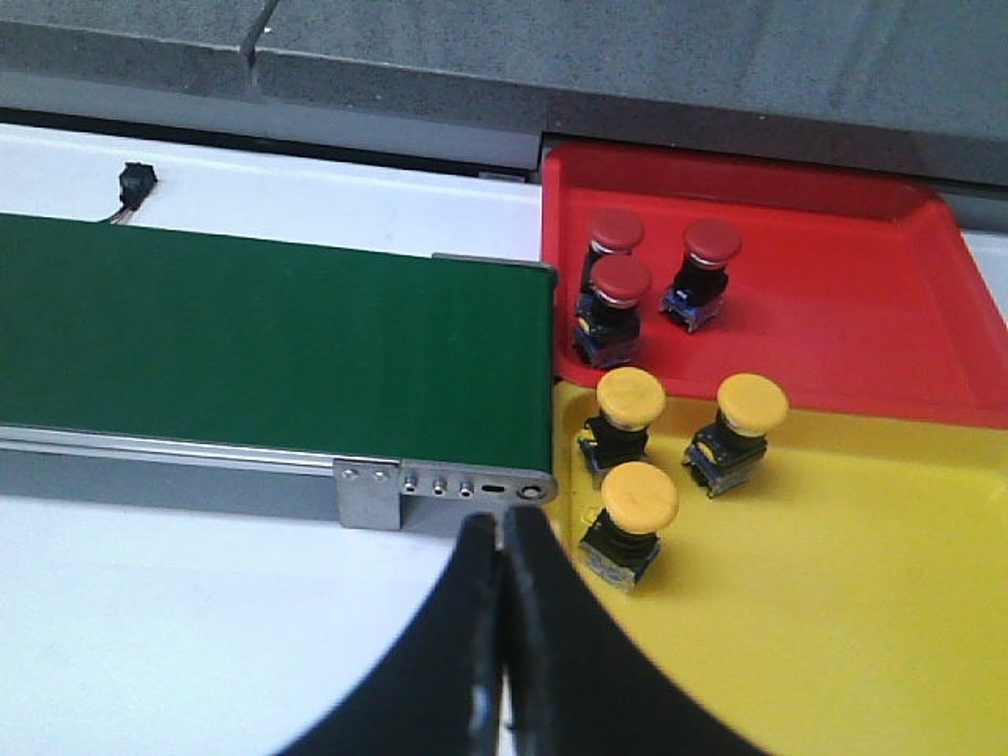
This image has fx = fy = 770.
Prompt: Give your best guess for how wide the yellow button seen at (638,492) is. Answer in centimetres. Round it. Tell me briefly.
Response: Something like 4 centimetres.

